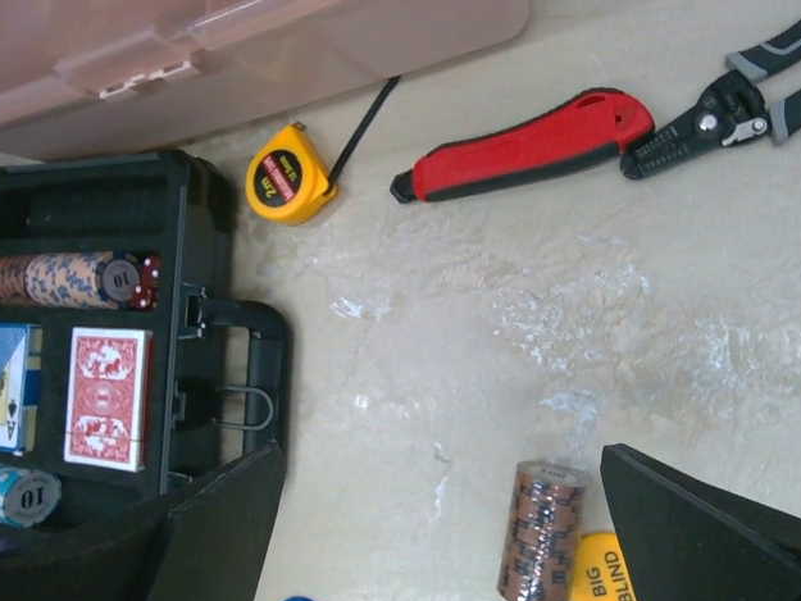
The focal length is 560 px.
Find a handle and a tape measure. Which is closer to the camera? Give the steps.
Handle: at (578, 135), depth: about 30.8 cm
Tape measure: at (291, 189), depth: about 37.2 cm
Comparison: 30.8 < 37.2
Closer: handle
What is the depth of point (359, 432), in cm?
36.6
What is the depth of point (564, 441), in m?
0.321
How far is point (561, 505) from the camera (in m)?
0.284
